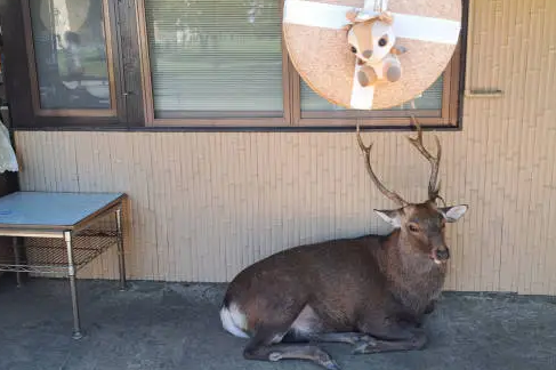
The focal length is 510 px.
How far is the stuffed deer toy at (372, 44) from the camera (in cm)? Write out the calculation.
Edges: (374, 12), (373, 86)
True size ~ 23.7 cm
Apparent size = sqrt((374 - 373)**2 + (86 - 12)**2) = 74 px
Distance from the camera = focal length * true size / apparent size = 510 * 23.7 / 74 = 163.3 cm
